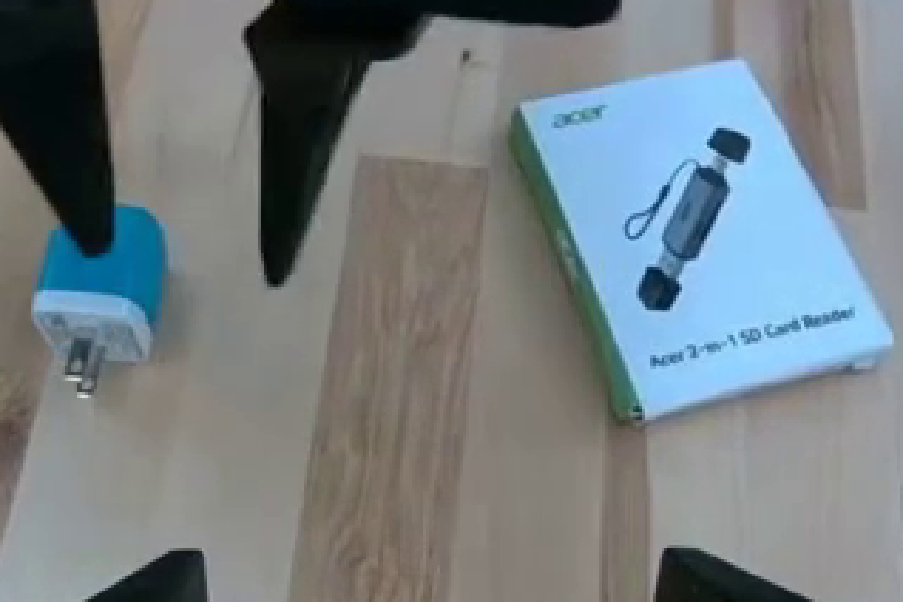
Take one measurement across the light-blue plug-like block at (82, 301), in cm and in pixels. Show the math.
Actual size ≈ 3.9 cm
Edge pixels: (32, 301), (163, 301)
Size in pixels = 163 − 32 = 131 px
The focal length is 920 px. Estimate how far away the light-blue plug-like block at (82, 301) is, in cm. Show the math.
Depth = focal length × actual size ÷ size in pixels = 920 × 3.9 ÷ 131 = 27.4 cm
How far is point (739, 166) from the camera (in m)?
0.308
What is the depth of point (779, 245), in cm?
29.7
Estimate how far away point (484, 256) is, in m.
0.313
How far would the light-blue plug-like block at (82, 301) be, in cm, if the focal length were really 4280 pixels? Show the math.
Depth = focal length × actual size ÷ size in pixels = 4280 × 3.9 ÷ 131 = 127.4 cm
